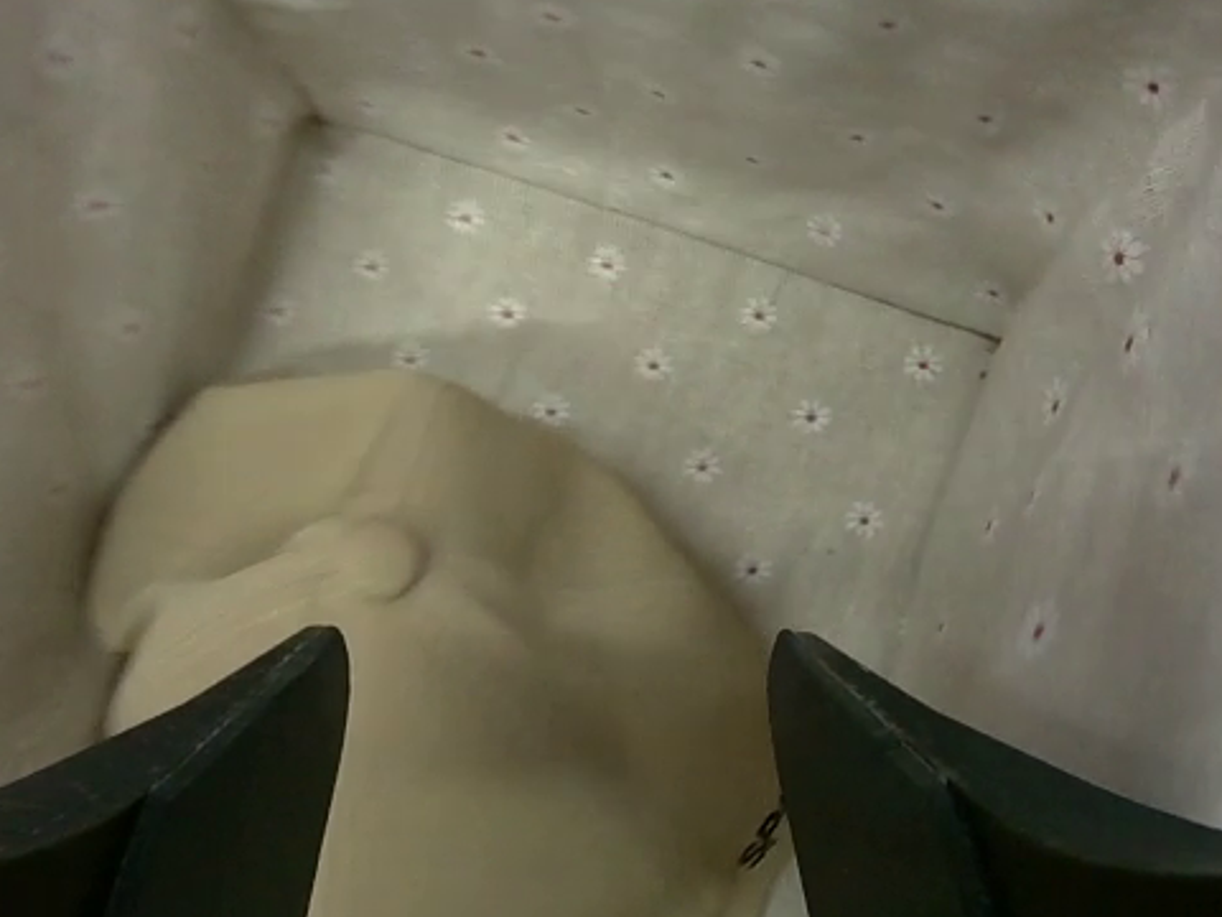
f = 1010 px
1. Suppose a camera move to centre the little top button at (x=367, y=556) is too small. Which side of centre will the little top button at (x=367, y=556) still be on, left or right?
A: right B: left
B
2. In an unaltered print of this photo, which half, right or left, should you tell a friend to check for the little top button at (x=367, y=556)?
A: right B: left
B
